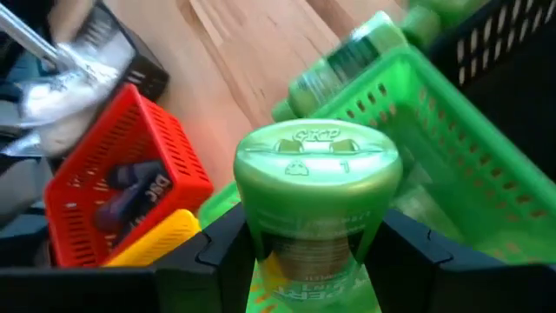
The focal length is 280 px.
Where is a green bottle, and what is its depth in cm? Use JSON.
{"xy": [317, 166], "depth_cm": 6.3}
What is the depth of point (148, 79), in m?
0.266
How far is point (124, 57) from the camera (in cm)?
26.2
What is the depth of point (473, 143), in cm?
11.9
